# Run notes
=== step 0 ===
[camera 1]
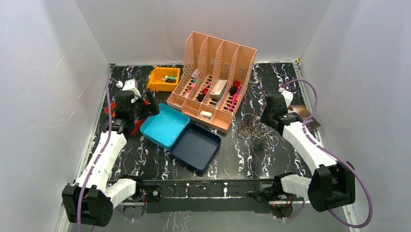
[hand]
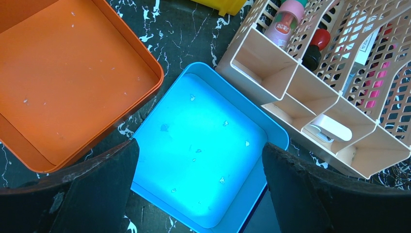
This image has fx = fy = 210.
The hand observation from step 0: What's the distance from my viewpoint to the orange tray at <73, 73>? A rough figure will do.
28 centimetres

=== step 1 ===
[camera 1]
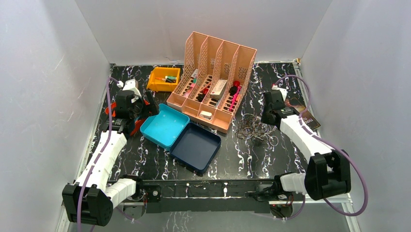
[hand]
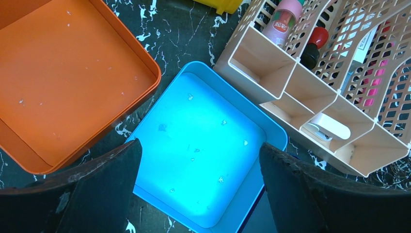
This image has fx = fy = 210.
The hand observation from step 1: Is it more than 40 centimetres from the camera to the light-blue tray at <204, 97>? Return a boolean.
false

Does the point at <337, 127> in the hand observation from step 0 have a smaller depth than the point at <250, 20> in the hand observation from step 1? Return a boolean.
false

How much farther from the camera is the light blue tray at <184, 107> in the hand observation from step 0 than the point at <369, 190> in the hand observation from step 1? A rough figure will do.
26 centimetres

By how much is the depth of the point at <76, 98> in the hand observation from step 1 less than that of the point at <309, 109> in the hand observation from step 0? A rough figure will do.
5 centimetres

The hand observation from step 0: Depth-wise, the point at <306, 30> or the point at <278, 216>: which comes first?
the point at <278, 216>

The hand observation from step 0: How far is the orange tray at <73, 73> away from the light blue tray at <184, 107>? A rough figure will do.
16 centimetres

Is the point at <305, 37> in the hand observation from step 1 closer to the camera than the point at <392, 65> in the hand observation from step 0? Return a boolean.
true

